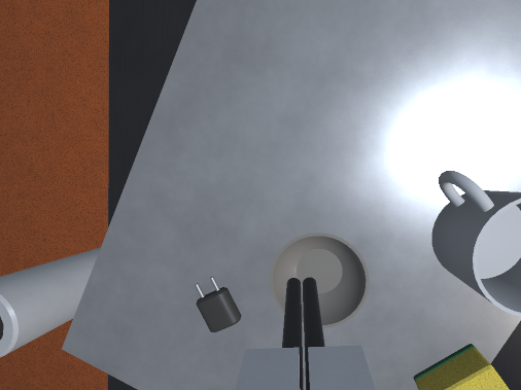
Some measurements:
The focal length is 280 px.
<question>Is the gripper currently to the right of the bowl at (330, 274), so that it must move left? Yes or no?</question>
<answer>No.</answer>
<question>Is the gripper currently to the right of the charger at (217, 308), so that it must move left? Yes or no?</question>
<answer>Yes.</answer>
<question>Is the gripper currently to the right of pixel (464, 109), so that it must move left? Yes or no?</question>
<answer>No.</answer>
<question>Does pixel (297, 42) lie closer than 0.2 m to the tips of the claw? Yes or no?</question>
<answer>No.</answer>
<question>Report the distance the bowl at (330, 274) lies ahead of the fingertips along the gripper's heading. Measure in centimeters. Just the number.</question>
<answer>12.5</answer>
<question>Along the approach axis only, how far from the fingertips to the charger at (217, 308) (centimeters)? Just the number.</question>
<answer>11.8</answer>
